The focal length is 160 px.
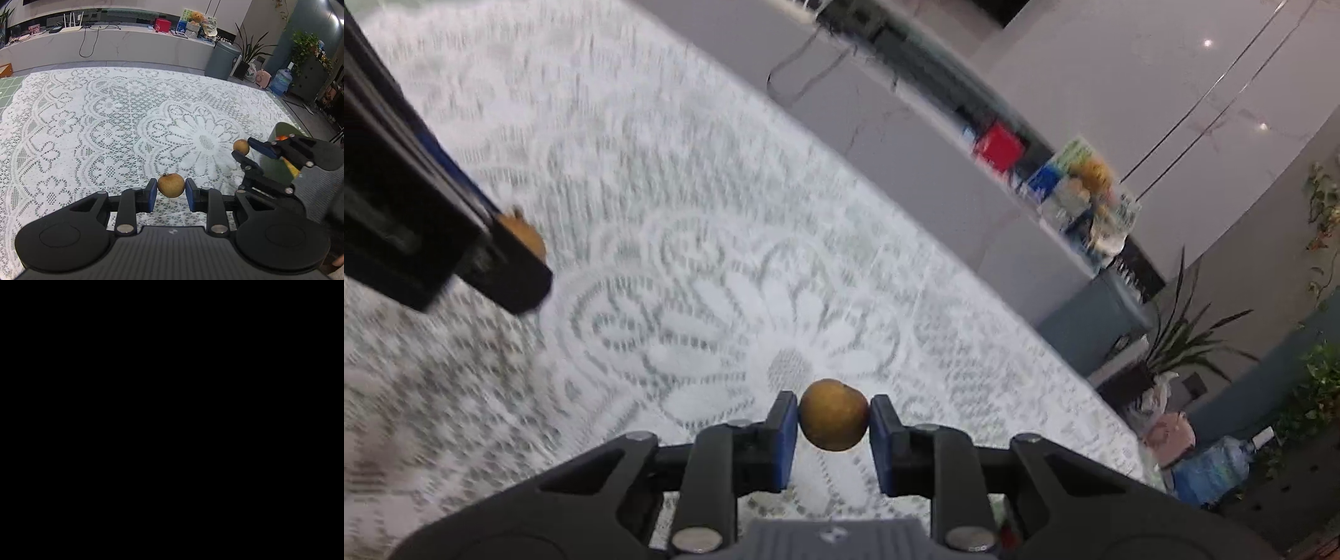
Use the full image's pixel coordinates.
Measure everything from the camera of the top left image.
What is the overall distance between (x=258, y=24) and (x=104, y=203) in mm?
2294

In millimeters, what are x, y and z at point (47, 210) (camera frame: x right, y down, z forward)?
(-164, 86, 147)

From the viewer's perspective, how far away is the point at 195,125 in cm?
31.7

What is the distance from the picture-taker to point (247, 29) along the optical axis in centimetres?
143.9

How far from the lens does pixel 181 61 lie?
4.751ft

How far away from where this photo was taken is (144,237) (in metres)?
0.055

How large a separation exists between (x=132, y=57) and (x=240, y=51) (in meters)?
1.012

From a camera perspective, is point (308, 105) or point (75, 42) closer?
point (75, 42)

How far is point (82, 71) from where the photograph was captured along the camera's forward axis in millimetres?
351

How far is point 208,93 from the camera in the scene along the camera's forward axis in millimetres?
426

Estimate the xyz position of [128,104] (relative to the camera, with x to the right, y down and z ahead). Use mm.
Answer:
(-90, -80, 311)

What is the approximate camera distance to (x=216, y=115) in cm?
36.5

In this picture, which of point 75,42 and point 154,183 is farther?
point 75,42

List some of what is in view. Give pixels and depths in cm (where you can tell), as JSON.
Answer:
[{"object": "water bottle", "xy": [281, 82]}, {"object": "grey trash can", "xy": [224, 60], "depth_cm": 129.5}, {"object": "grey counter", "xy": [108, 47], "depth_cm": 112.8}, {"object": "brown round pear", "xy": [171, 185], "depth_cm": 14.2}, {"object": "orange fruit", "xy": [282, 137]}, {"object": "lace tablecloth", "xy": [108, 129]}]

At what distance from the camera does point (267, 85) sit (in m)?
1.830

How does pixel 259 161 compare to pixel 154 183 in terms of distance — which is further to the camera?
pixel 259 161

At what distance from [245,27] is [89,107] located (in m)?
2.035

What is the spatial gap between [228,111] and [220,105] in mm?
28
